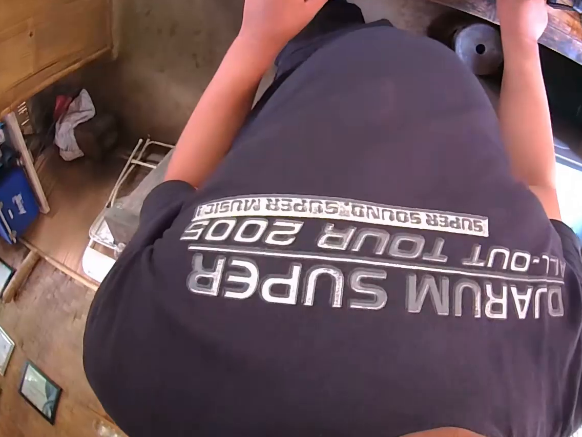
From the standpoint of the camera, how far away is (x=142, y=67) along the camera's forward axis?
1670 millimetres

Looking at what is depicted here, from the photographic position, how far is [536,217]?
0.20m

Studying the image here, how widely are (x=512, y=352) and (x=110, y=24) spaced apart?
2149 millimetres

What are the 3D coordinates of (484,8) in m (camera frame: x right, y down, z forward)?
(0.332, -0.376, 0.396)

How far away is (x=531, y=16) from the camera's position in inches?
12.06

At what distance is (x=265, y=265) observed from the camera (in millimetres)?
183

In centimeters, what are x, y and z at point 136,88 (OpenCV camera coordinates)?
(-107.1, -80.9, 180.4)

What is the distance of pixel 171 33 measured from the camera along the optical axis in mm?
1455

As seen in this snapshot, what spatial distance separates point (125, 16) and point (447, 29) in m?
1.98

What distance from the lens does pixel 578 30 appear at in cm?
33.9

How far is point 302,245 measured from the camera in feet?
0.61

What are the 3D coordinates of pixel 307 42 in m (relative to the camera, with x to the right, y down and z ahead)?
(0.017, -0.295, 0.479)

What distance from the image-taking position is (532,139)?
1.105 feet

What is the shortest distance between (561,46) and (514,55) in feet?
0.71

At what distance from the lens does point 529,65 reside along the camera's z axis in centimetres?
33.4
